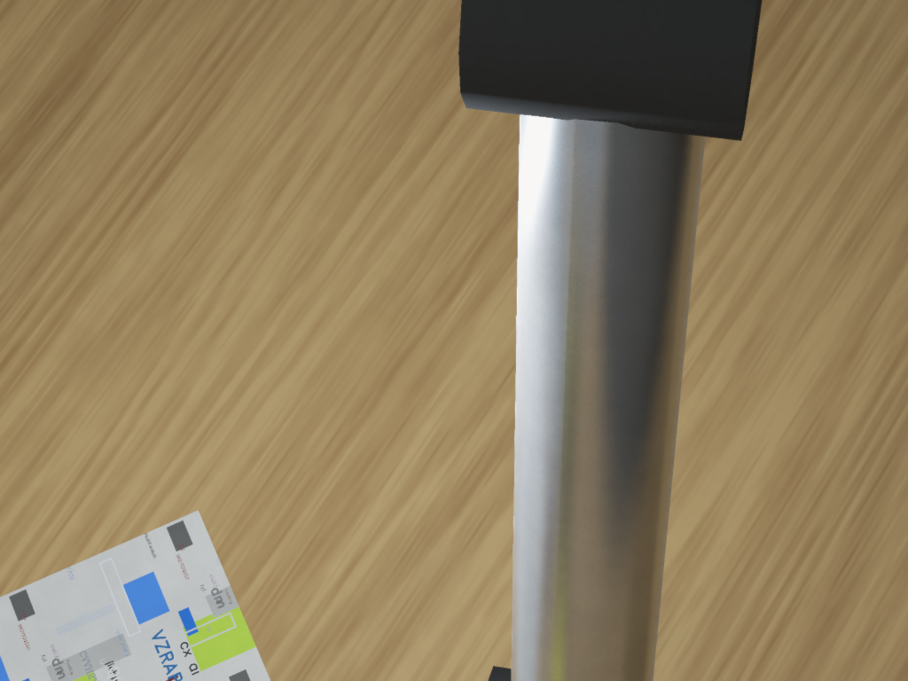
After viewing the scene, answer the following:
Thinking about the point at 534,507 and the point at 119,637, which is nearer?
the point at 534,507

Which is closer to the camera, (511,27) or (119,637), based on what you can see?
(511,27)

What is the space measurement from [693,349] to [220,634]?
0.250 m

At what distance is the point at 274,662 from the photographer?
1030 mm

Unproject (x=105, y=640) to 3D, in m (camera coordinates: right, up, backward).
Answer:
(-0.154, -0.133, -1.039)

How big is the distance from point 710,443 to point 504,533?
0.333ft

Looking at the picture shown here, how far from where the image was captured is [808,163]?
110.8 cm

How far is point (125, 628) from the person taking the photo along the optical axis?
3.414ft

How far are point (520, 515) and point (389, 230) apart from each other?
0.395 meters

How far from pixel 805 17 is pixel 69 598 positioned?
1.463 feet

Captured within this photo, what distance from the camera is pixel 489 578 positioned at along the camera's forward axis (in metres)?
1.038

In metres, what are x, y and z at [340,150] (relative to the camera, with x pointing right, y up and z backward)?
(-0.055, 0.091, -1.128)

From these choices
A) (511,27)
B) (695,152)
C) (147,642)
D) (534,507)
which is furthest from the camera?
(147,642)

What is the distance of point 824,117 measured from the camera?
1.117 metres

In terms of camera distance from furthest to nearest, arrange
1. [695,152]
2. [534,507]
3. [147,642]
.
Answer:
[147,642], [534,507], [695,152]

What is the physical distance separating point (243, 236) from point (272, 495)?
131mm

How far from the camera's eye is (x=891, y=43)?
3.710 feet

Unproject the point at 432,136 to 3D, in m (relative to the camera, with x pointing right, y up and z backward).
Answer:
(-0.010, 0.098, -1.128)

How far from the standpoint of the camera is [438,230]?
110.8 cm

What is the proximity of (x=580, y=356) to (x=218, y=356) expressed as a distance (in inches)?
18.00

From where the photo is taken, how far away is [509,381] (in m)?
1.075

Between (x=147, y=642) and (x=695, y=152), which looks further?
(x=147, y=642)

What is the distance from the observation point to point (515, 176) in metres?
1.116
